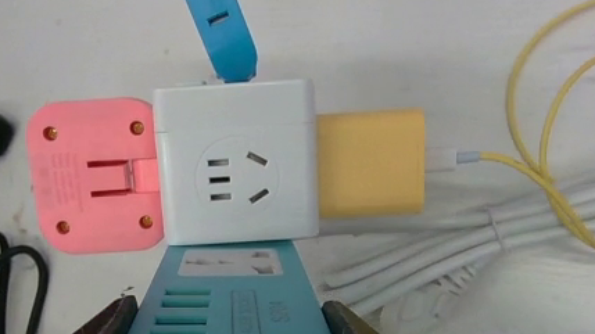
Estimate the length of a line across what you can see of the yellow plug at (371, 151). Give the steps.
Physical span ≈ 3.9 cm
Edges: (370, 111), (373, 214)
Span in pixels = sqrt((373 - 370)^2 + (214 - 111)^2) = 103 px
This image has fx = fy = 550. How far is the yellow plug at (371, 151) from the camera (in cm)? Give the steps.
Distance from the camera = focal length * physical span / span in pixels = 550 * 3.9 / 103 = 20.8 cm
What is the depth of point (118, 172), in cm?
22.2
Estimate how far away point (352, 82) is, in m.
0.33
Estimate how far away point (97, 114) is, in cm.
21.9
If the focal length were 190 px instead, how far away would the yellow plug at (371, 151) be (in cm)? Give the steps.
Distance from the camera = focal length * physical span / span in pixels = 190 * 3.9 / 103 = 7.2 cm
